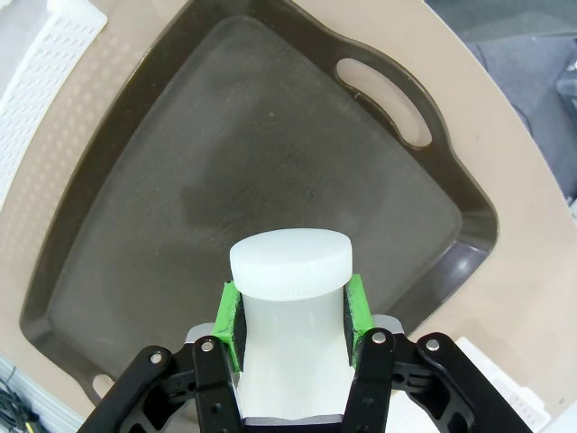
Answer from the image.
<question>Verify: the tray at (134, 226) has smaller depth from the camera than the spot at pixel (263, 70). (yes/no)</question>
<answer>no</answer>
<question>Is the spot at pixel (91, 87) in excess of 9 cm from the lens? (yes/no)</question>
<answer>yes</answer>
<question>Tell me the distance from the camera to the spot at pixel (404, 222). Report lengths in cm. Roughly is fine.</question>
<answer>about 25 cm</answer>
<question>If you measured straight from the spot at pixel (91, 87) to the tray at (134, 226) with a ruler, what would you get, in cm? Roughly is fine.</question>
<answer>about 12 cm</answer>
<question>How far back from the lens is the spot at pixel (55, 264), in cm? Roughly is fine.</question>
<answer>about 24 cm</answer>
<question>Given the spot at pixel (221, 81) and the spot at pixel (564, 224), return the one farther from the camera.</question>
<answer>the spot at pixel (564, 224)</answer>
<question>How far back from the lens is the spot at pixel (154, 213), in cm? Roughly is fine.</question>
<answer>about 24 cm</answer>
